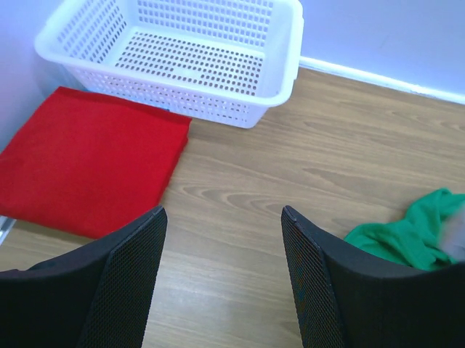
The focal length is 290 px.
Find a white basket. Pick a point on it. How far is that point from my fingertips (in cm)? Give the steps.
Where the fingertips would meet: pixel (222, 213), depth ≈ 14.9 cm
White basket: pixel (216, 61), depth ≈ 53.1 cm
Forward = object depth - fingertip depth = 53.1 - 14.9 = 38.2 cm
Right of the fingertips ≈ -2.6 cm
Down from the fingertips ≈ -23.7 cm
Distance = √(forward² + right² + down²) = √(38.2² + (-2.6)² + (-23.7)²) = 45.0 cm
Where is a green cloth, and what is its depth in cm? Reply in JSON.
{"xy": [407, 241], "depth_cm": 36.5}
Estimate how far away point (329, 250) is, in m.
0.09
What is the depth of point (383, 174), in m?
0.45
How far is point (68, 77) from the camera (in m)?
0.45
